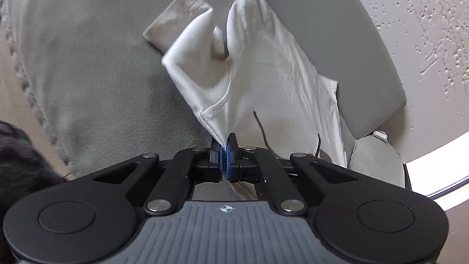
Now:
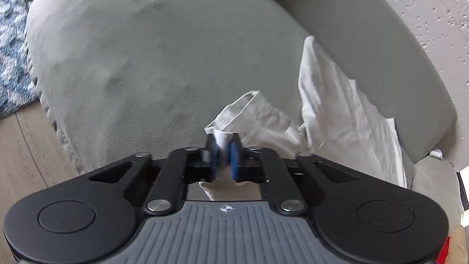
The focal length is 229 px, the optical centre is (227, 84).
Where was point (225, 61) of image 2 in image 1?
out of view
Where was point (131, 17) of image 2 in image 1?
out of view
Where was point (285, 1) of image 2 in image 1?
out of view
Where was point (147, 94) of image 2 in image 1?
out of view
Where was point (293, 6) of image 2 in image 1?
out of view
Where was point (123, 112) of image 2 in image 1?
out of view
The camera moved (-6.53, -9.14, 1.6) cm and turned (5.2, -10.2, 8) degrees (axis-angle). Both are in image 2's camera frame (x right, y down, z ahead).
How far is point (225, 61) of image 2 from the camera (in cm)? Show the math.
In image 1: out of view, so can't triangulate
Depth by eye: about 29.1 cm
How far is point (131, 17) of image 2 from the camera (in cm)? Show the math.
In image 1: out of view, so can't triangulate
Depth by eye: about 24.4 cm
